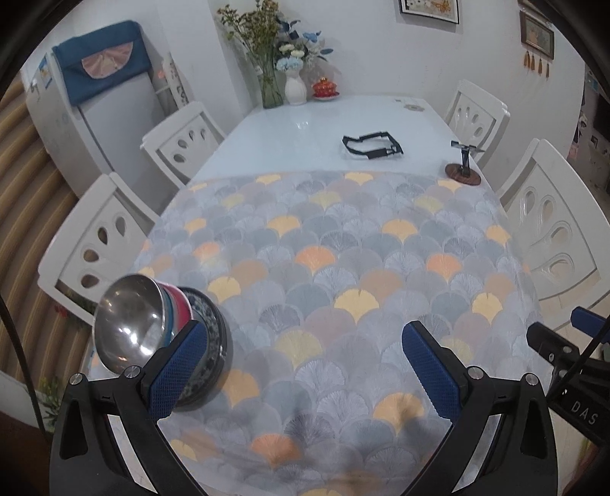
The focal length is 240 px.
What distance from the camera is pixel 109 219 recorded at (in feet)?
1.47

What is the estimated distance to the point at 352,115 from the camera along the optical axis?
0.69 metres

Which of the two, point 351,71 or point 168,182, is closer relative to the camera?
point 168,182

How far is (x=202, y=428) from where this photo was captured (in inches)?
8.37

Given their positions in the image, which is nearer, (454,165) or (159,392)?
(159,392)

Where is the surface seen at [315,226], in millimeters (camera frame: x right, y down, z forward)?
(21, -47, 381)

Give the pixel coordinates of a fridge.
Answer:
[111,126]

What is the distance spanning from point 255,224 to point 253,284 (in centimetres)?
12.2

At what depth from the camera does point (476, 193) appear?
0.37m

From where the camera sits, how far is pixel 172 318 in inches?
8.03

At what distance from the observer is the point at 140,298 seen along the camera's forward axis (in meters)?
0.22

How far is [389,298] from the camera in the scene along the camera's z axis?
285 mm

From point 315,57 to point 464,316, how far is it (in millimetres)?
1049

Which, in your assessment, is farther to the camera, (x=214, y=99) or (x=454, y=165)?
(x=214, y=99)

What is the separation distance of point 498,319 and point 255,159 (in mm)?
632

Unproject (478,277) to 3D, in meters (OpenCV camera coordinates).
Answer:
(0.257, 0.033, 0.271)

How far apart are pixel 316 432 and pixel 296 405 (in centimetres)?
4.0

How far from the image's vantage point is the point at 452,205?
360mm
